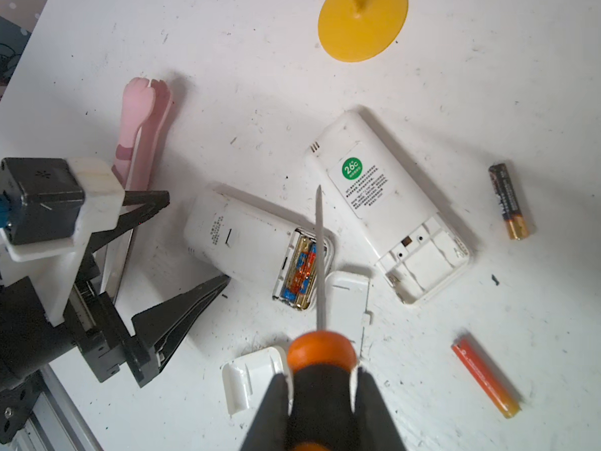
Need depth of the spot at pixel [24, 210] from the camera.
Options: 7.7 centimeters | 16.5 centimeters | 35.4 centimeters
16.5 centimeters

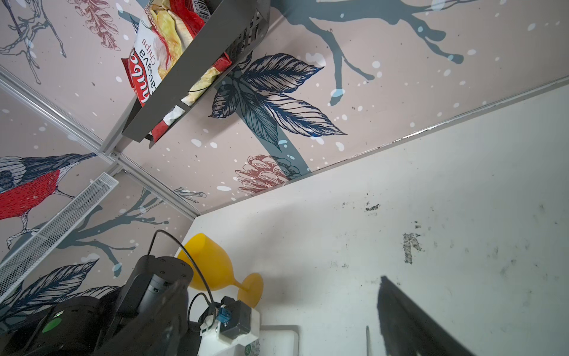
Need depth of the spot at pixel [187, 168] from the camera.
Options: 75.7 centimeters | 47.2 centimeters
75.7 centimeters

